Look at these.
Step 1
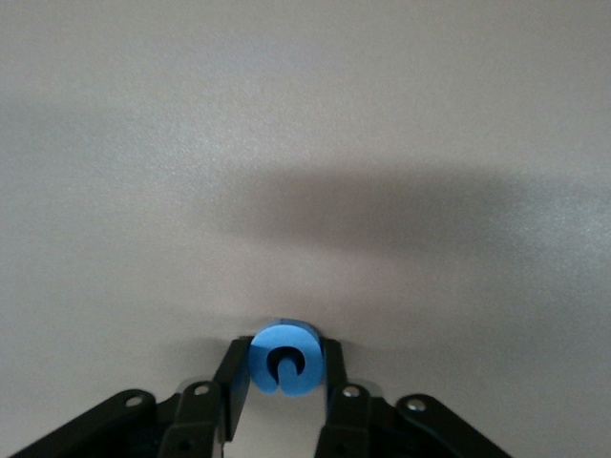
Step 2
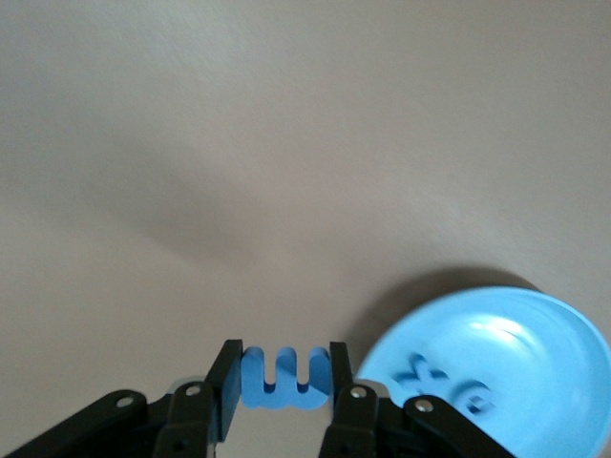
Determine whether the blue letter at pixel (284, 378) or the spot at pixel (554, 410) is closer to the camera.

the blue letter at pixel (284, 378)

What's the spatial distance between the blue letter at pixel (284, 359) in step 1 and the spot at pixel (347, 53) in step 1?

12.3 cm

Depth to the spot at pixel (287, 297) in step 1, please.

15.5 cm, roughly.

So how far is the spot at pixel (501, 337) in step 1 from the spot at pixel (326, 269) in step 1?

7.7 cm

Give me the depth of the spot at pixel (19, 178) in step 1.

Roughly 15.6 cm from the viewpoint.

